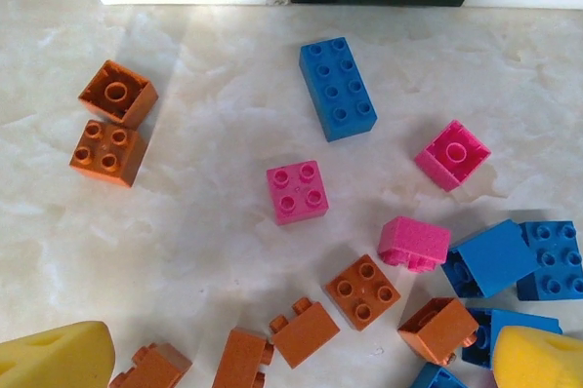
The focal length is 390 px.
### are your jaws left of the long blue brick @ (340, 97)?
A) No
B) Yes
B

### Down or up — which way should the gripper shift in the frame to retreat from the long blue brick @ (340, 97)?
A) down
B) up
A

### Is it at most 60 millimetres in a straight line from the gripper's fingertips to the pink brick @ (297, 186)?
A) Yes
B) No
B

